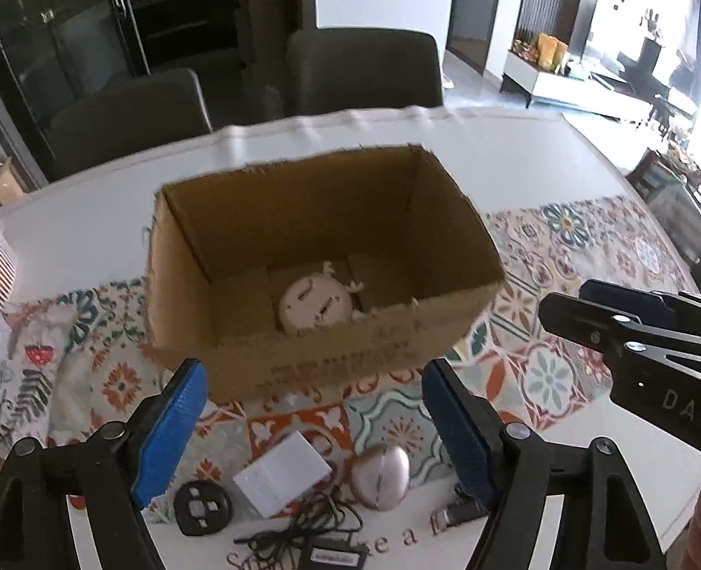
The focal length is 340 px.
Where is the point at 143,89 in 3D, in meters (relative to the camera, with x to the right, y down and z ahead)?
(-0.377, -0.367, 0.466)

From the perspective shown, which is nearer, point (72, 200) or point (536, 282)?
point (536, 282)

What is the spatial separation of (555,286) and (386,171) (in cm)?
27.9

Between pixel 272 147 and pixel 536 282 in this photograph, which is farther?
pixel 272 147

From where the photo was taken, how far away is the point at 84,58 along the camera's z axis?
2.764 ft

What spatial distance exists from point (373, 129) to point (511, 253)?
1.029 feet

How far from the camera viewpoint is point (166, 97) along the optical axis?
48.8 centimetres

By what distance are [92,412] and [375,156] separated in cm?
39.0

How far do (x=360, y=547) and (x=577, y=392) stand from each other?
0.937ft

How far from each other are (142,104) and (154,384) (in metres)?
0.516

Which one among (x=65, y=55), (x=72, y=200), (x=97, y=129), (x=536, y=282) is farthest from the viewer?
(x=65, y=55)

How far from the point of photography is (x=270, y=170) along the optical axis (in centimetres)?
25.3

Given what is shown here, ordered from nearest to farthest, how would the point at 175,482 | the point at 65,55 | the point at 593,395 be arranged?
the point at 175,482 < the point at 593,395 < the point at 65,55

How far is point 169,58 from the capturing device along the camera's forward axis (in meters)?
2.276

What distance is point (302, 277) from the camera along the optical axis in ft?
1.190

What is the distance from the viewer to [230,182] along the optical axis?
0.826ft

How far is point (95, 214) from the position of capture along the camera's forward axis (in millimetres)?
419

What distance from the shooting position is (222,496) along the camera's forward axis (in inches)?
9.16

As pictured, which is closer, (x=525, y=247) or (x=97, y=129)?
(x=525, y=247)

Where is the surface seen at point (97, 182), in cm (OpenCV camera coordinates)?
(-44.9, -18.4, 46.1)

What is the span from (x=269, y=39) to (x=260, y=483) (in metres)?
1.608

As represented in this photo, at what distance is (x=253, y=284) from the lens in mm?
350

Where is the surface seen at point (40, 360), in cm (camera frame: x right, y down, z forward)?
(-33.7, 8.9, 24.8)
